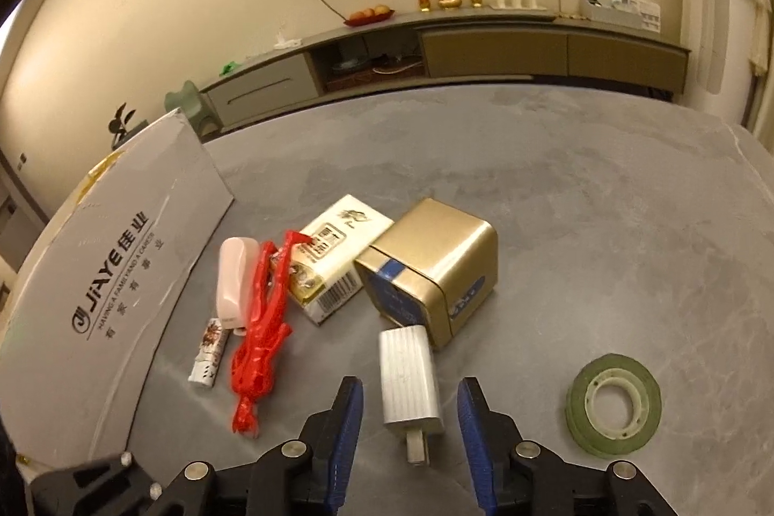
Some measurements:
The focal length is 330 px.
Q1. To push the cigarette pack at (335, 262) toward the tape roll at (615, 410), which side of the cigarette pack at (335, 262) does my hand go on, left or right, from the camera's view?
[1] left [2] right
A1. [1]

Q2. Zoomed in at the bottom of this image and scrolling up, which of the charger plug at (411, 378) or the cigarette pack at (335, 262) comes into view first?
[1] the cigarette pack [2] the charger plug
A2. [2]

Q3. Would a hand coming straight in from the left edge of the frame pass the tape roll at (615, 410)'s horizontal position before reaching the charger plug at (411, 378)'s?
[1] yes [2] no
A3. [2]

